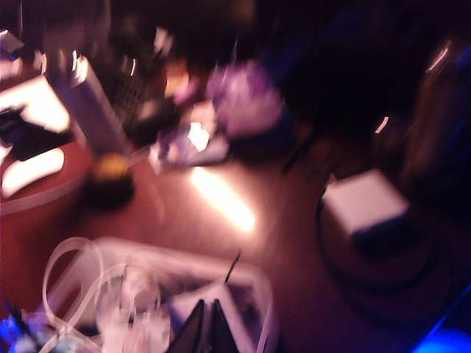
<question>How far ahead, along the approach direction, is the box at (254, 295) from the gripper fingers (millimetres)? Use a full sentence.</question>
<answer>Looking down the gripper's axis, the fingertips are behind the box at (254, 295) by 159 mm.</answer>
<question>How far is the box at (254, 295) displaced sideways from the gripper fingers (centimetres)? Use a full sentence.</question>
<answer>Measured sideways from the fingers, the position of the box at (254, 295) is 2.0 cm right.</answer>
